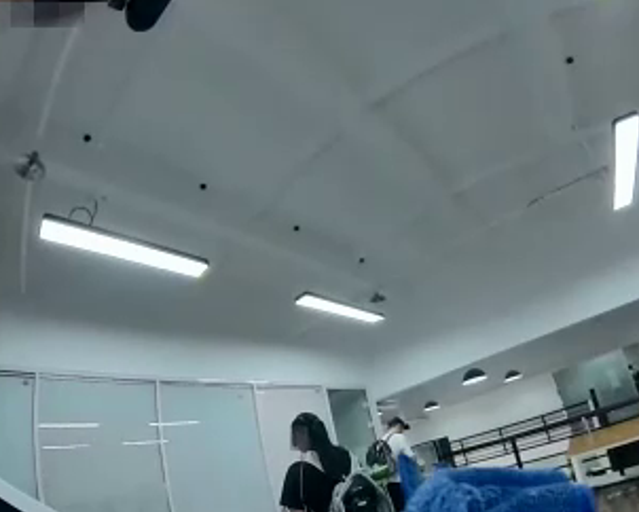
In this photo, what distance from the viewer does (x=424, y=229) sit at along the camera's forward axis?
3.909m

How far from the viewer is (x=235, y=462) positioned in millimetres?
2997

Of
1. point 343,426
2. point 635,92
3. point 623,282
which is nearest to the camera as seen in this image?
point 635,92

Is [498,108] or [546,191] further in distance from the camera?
[546,191]

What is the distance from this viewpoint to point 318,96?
8.516ft

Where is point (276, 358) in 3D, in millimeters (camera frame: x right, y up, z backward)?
(-595, -1263, -4112)

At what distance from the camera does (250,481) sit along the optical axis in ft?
9.678

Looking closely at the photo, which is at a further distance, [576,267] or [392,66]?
[576,267]

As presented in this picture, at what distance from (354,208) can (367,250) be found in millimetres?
767

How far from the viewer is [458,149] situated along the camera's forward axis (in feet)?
9.733

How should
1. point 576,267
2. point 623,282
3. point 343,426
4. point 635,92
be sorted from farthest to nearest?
point 343,426 > point 576,267 > point 623,282 > point 635,92

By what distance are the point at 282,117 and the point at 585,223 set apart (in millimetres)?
3778

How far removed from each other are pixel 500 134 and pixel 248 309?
3.449 meters

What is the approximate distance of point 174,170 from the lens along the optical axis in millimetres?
2980

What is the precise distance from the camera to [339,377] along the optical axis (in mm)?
4564

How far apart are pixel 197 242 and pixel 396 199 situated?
2115 millimetres

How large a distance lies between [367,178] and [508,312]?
2.536 metres

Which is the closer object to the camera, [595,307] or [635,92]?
[635,92]

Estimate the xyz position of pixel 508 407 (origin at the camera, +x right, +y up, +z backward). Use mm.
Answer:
(3388, -2702, -4702)

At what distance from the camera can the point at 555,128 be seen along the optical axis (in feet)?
8.496

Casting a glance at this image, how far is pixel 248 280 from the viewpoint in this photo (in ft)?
13.789

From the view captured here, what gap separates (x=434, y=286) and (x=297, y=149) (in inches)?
114.76

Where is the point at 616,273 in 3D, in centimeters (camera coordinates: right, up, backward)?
(355.1, 3.9, -287.7)
